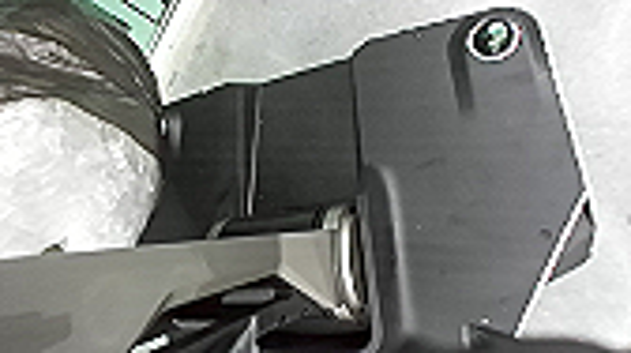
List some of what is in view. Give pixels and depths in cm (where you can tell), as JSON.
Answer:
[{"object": "floor", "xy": [272, 39], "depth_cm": 81.1}, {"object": "green strip", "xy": [148, 16]}]

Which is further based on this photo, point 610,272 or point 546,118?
point 610,272

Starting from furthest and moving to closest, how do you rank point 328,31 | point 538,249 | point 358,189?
1. point 328,31
2. point 358,189
3. point 538,249

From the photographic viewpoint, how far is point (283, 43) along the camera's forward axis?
0.797 m

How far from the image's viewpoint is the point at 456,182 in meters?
0.405

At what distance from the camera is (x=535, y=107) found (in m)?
0.380

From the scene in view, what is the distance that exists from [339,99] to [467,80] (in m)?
0.171

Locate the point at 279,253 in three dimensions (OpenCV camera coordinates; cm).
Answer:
(-2.8, 6.2, 27.4)

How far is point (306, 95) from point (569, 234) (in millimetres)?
377

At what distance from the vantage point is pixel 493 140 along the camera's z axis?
1.299 ft

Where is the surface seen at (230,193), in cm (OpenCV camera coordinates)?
(-13.2, 2.7, 53.5)

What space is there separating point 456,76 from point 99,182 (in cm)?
40.6

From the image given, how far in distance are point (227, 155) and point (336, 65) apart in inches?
8.71

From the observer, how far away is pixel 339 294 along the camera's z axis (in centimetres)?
32.4

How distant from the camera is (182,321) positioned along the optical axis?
270mm

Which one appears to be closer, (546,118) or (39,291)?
(39,291)

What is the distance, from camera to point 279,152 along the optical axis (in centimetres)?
53.7

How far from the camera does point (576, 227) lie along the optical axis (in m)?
0.351
